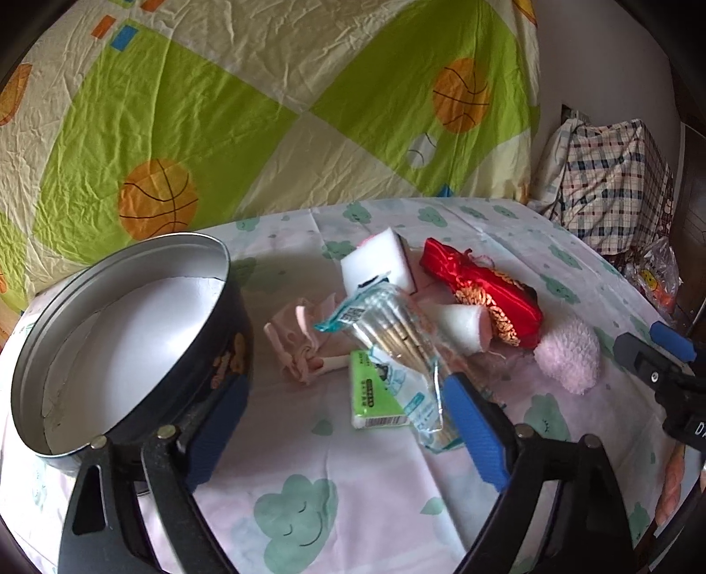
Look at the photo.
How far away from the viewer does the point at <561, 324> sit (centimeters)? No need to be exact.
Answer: 17 cm
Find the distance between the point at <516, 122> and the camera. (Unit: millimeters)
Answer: 374 mm
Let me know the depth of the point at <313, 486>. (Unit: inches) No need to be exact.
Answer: 5 in
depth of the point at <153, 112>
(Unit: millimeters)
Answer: 233 mm
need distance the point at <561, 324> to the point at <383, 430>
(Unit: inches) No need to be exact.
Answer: 6 in
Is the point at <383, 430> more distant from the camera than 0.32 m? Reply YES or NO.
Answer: NO
